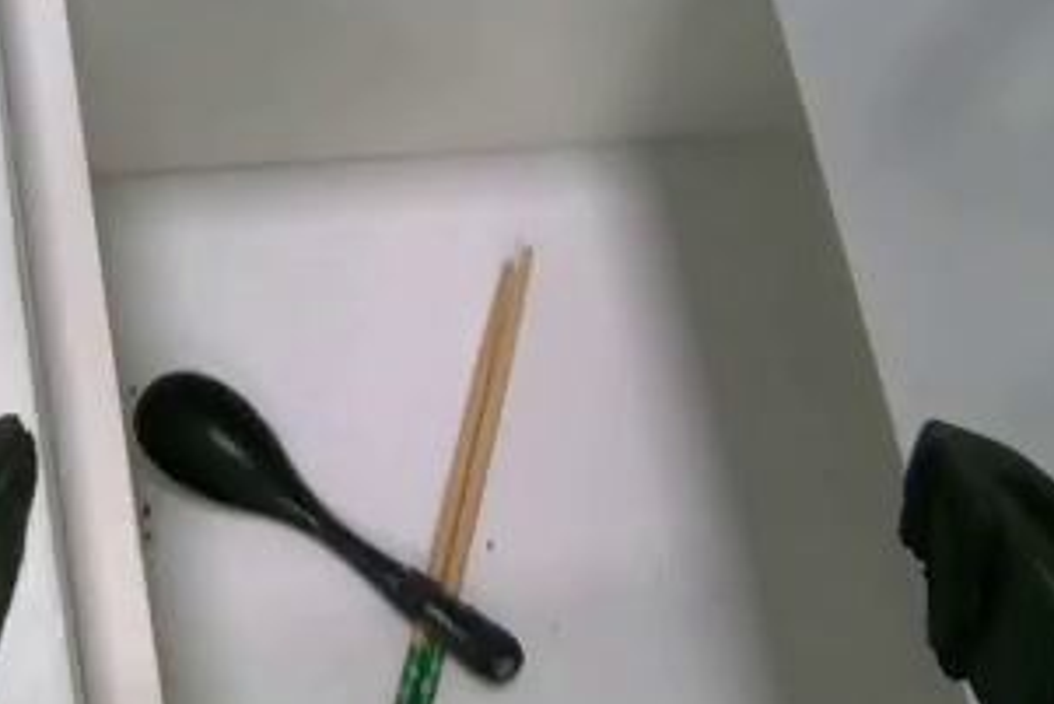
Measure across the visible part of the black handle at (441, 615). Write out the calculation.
Real size ≈ 8.7 cm
Edge pixels: (328, 530), (515, 671)
Apparent size = √((515 - 328)² + (671 - 530)²) = 234 px
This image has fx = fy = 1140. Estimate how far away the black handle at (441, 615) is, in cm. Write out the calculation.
Depth = focal length × real size / apparent size = 1140 × 8.7 / 234 = 42.4 cm
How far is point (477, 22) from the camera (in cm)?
38.9
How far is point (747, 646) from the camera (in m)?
0.450
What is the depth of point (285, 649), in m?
0.423
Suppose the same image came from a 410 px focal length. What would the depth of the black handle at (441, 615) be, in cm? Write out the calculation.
Depth = focal length × real size / apparent size = 410 × 8.7 / 234 = 15.2 cm
